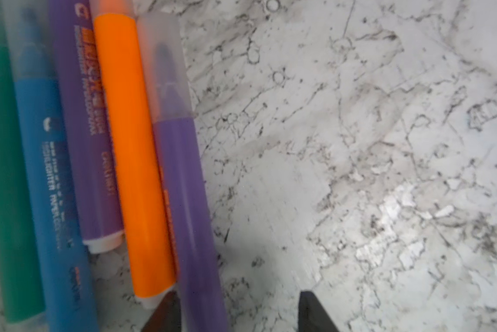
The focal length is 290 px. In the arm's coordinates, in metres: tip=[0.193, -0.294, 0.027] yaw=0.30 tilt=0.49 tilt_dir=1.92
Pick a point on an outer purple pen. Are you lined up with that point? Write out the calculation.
Outer purple pen: pixel (193, 225)
Going straight down, the gripper lands at: (237, 278)
Error right in the picture ≈ -0.015 m
Error up in the picture ≈ 0.021 m
Picture right, in the arm's axes = (cos(yaw), sin(yaw)) = (cos(0.30), sin(0.30)) = (0.955, 0.296)
Picture up, in the arm's axes = (-sin(yaw), cos(yaw)) = (-0.296, 0.955)
Move = error right * picture right + error up * picture up = -0.015 * (0.955, 0.296) + 0.021 * (-0.296, 0.955) = (-0.021, 0.016) m
New position = tip + move = (0.193, -0.294) + (-0.021, 0.016) = (0.172, -0.278) m
Distance to move = sqrt((-0.021)^2 + 0.016^2) = 0.026 m
Lined up (within 0.02 m)? 0.026 >= 0.02, so no
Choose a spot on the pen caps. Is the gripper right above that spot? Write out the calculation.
Pen caps: pixel (165, 67)
Going straight down, the gripper lands at: (237, 278)
Error right in the picture ≈ -0.027 m
Error up in the picture ≈ 0.076 m
Picture right, in the arm's axes = (cos(yaw), sin(yaw)) = (cos(0.30), sin(0.30)) = (0.955, 0.296)
Picture up, in the arm's axes = (-sin(yaw), cos(yaw)) = (-0.296, 0.955)
Move = error right * picture right + error up * picture up = -0.027 * (0.955, 0.296) + 0.076 * (-0.296, 0.955) = (-0.048, 0.065) m
New position = tip + move = (0.193, -0.294) + (-0.048, 0.065) = (0.145, -0.229) m
Distance to move = sqrt((-0.048)^2 + 0.065^2) = 0.081 m
Lined up (within 0.02 m)? 0.081 >= 0.02, so no
